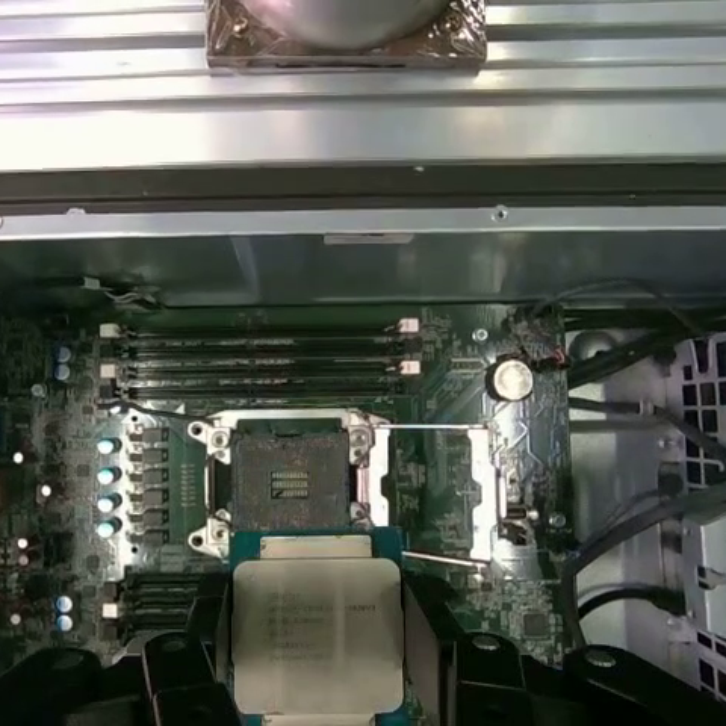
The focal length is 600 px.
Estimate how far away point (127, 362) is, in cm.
30.1
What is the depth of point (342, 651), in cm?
15.0
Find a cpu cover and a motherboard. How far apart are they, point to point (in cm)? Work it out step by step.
Cpu cover: at (251, 34), depth ≈ 33.7 cm
Motherboard: at (121, 430), depth ≈ 30.7 cm
Offset in the image plane ≈ 23.0 cm
Depth offset = 33.7 - 30.7 = 3.0 cm
Distance = sqrt(offset in the image plane^2 + depth offset^2) = sqrt(23.0^2 + 3.0^2) = 23.2 cm
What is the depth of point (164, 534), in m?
0.300
